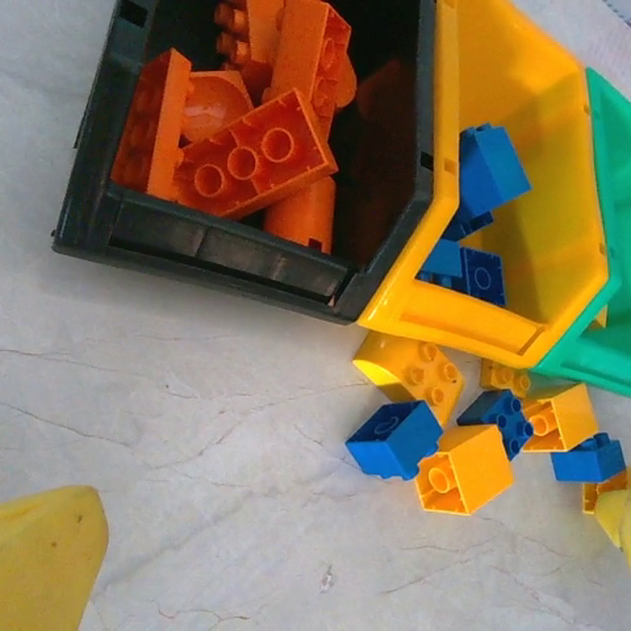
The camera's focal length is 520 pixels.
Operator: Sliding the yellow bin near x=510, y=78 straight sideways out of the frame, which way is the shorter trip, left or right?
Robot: Right
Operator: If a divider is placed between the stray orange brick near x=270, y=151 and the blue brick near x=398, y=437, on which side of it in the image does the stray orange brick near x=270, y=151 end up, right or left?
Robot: Left
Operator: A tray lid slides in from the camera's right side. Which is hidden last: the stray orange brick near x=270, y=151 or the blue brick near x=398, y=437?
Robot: The stray orange brick
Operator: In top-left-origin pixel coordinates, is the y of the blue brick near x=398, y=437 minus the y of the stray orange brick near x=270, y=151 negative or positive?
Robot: Positive
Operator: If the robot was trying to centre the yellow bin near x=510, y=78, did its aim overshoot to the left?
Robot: Yes
